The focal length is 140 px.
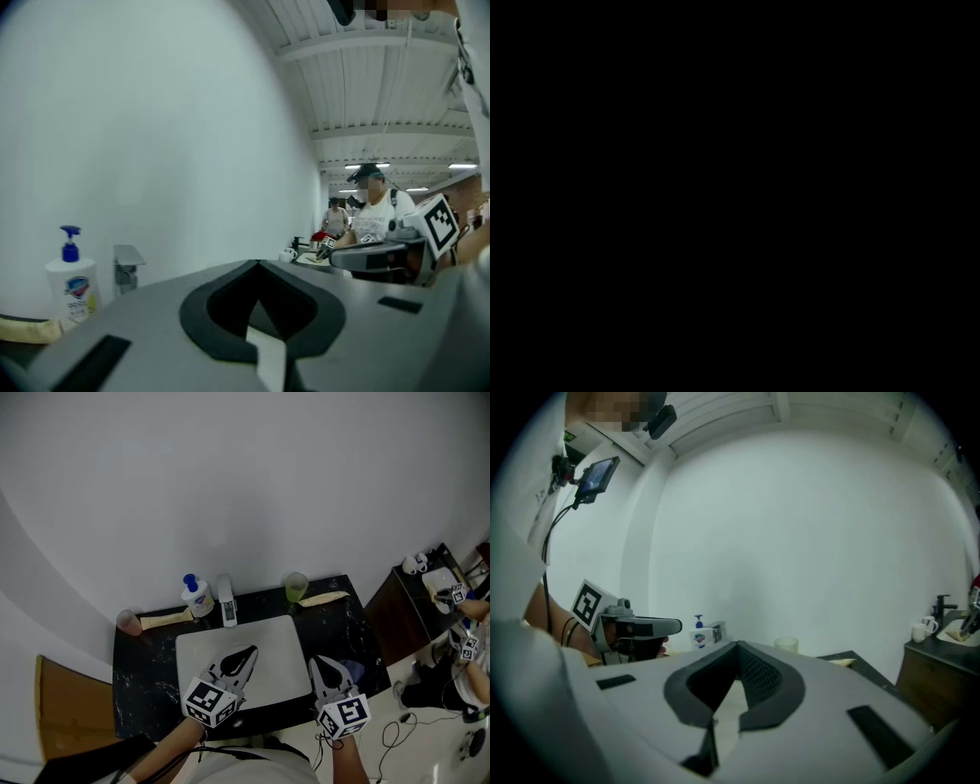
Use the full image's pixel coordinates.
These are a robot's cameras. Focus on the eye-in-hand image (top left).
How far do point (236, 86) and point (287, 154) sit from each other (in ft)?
2.407

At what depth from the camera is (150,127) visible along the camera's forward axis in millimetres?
283

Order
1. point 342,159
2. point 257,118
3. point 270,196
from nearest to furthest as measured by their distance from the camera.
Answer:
point 257,118 → point 270,196 → point 342,159

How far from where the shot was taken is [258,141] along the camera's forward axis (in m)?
0.707

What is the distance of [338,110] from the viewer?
1.690 metres

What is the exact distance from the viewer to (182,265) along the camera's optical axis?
35.9cm

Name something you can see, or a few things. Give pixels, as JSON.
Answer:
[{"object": "soap bottle", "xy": [72, 283]}]

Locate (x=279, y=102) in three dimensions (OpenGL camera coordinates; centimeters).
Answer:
(29.3, 82.1, -101.5)

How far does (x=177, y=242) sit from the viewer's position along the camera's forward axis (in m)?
0.353

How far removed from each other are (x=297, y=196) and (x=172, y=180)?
127.1 cm

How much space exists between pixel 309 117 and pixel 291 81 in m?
0.801

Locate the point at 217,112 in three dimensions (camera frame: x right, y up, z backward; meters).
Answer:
(-0.108, 0.317, -0.463)

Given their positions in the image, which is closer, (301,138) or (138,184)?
(138,184)

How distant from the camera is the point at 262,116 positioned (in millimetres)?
752

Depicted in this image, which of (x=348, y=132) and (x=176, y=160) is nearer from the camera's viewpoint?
(x=176, y=160)

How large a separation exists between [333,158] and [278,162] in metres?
3.128

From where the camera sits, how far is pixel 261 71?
759mm

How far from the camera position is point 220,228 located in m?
0.485
